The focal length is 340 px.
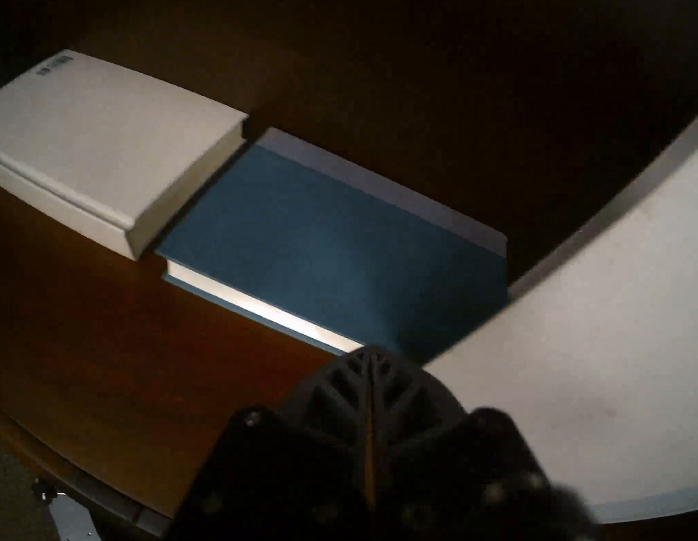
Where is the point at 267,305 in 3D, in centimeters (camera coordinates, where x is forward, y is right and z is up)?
(21.5, -5.2, -2.2)

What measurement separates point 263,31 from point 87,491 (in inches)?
12.70

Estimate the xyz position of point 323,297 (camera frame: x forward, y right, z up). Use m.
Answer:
(0.215, -0.017, -0.017)

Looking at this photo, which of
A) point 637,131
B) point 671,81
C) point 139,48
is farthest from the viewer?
point 139,48

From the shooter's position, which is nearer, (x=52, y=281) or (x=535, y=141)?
(x=52, y=281)

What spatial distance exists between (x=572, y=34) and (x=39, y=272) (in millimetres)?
379

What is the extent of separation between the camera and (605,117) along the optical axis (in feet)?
0.647

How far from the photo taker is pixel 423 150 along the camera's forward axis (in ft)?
0.879

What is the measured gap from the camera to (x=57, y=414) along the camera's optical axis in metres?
0.163

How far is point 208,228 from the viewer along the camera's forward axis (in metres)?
0.220

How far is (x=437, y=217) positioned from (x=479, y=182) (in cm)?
4.6

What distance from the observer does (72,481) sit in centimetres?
15.4

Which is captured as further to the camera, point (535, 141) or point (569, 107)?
point (535, 141)

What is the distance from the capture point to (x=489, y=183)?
270mm

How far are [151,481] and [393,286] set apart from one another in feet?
0.607

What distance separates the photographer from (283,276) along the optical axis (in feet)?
0.706

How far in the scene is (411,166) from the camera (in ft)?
0.928

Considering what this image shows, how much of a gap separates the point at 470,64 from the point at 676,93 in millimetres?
144

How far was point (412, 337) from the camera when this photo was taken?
0.709ft

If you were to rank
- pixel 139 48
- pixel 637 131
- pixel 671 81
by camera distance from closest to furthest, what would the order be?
pixel 671 81
pixel 637 131
pixel 139 48

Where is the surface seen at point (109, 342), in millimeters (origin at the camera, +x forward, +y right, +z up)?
(194, -147, -44)

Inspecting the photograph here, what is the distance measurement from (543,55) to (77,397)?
35.1 centimetres
